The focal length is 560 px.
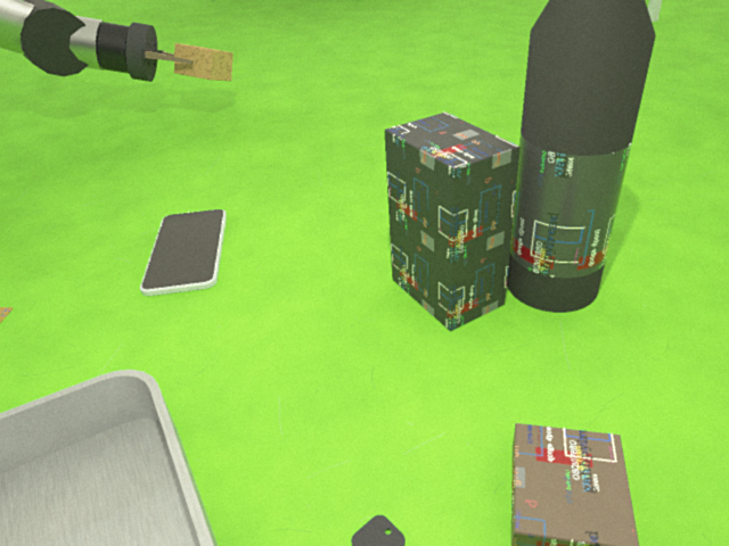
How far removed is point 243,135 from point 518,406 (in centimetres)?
64.3

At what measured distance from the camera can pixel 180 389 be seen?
1.524 feet

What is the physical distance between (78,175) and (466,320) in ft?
1.987

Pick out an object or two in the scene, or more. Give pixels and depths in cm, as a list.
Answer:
- box (204, 63): 83.2 cm
- phone (186, 253): 61.3 cm

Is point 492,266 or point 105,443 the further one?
point 492,266

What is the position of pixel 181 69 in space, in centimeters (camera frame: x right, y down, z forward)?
(-26.7, -29.9, 84.6)

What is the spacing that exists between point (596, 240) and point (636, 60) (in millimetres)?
147

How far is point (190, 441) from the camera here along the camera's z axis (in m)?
0.421

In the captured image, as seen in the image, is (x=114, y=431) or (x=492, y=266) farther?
(x=492, y=266)

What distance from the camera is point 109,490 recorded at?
390 millimetres

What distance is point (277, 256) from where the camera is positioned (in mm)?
611

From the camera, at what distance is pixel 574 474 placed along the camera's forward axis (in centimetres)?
34.2

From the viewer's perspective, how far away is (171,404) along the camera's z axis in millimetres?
453

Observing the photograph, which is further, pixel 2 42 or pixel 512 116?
pixel 512 116

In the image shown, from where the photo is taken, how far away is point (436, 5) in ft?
5.231

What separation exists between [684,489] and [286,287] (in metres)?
0.377

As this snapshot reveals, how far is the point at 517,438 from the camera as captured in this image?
36.8 centimetres

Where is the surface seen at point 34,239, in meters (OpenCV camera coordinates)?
(-0.379, -0.039, 0.675)
